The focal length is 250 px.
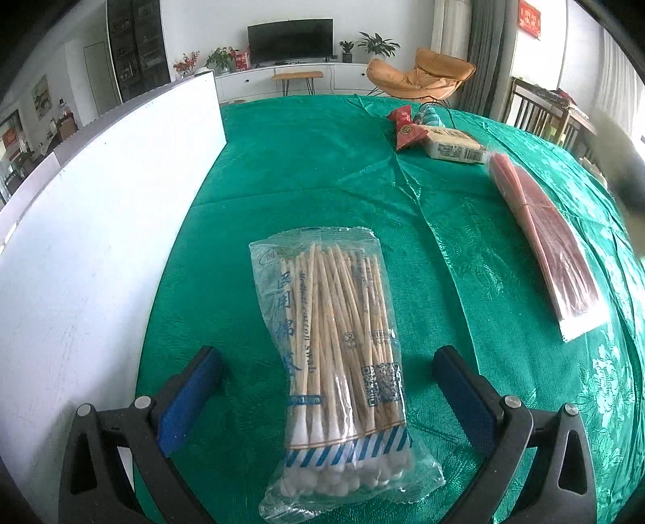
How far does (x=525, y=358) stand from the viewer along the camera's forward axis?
106 millimetres

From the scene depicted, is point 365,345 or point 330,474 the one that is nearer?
point 330,474

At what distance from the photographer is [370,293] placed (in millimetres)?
105

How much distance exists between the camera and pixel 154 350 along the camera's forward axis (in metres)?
0.112

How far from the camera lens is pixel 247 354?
0.377ft

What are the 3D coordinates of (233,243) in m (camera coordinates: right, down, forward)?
(-0.062, -0.022, 0.159)

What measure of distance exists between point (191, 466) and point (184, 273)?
0.117m

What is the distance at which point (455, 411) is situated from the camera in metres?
0.080

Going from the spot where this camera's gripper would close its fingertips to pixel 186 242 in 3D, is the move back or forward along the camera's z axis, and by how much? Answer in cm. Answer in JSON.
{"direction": "forward", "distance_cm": 3.0}

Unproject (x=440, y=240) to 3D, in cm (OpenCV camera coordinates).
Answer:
(8.0, -2.5, 15.9)

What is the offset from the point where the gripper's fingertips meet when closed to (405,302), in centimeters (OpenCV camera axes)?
(4.4, -2.0, 0.1)

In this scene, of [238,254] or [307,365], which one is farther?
[238,254]

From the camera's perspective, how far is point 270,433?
9.2cm

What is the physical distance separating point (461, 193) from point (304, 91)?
8.511 ft

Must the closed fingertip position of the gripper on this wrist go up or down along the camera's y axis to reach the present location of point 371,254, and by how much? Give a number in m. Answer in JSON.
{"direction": "up", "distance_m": 0.046}

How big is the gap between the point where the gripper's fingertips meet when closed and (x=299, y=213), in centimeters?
9.3

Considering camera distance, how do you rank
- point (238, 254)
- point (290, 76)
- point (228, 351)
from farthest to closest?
1. point (290, 76)
2. point (238, 254)
3. point (228, 351)

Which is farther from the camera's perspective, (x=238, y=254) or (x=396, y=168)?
(x=396, y=168)

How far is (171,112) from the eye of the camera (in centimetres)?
13.0

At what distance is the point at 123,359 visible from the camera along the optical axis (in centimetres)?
9.4

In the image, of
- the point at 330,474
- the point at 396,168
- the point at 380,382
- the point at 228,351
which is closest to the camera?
the point at 330,474

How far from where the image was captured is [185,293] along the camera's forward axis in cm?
13.6

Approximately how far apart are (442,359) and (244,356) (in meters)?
0.094

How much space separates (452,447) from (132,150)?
9.04 inches

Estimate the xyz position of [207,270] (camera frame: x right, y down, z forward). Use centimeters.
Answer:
(-7.5, -0.4, 14.5)

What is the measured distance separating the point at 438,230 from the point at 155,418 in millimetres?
191

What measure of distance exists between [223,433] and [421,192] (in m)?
0.218
